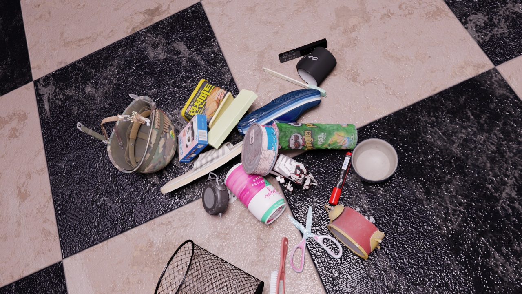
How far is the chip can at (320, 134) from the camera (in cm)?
97.8
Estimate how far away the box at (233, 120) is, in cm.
105.8
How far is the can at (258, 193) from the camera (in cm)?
99.1
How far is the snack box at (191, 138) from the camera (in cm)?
105.8
